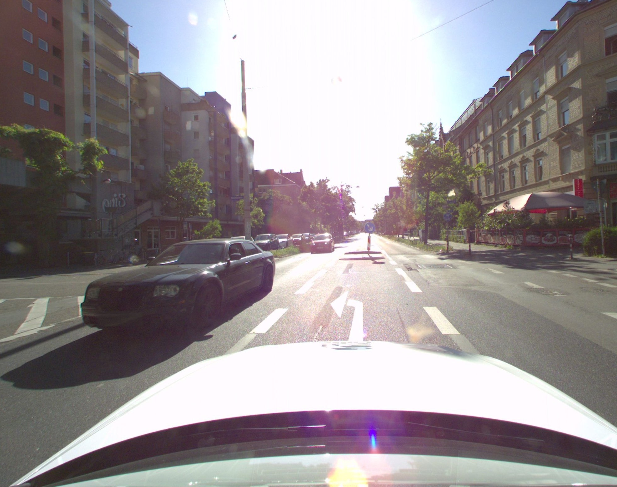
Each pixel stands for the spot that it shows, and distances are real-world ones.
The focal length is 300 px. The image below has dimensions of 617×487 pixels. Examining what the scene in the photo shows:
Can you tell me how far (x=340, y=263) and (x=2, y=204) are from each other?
85.9 feet

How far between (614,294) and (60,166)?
2837 centimetres

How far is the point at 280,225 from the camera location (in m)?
74.7

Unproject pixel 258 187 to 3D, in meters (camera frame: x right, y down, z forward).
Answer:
(-11.62, -13.49, 74.73)

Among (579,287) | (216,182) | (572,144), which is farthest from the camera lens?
(216,182)

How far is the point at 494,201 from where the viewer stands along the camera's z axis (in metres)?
32.9

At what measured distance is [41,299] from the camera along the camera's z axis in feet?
31.6

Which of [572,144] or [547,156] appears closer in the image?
[572,144]

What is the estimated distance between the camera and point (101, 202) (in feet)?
78.2

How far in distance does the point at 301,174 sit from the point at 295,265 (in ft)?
221

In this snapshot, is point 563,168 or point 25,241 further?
point 25,241

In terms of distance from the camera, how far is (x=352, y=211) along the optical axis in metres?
63.4

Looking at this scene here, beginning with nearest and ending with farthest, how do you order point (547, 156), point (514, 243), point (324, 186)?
point (514, 243)
point (547, 156)
point (324, 186)

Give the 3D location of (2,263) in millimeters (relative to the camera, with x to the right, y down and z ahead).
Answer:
(-21946, 1331, 24926)

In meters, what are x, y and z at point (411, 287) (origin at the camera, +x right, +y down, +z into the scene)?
(2.63, 1.11, 7.50)

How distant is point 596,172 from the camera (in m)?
17.4

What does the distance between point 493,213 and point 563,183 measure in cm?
767

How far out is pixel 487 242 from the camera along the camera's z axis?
22888 millimetres

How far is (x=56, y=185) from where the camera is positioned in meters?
21.4

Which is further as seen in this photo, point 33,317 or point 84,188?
point 84,188

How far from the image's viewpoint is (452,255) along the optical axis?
1591 centimetres

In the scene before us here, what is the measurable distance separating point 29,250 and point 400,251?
26721 mm

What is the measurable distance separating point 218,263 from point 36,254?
995 inches
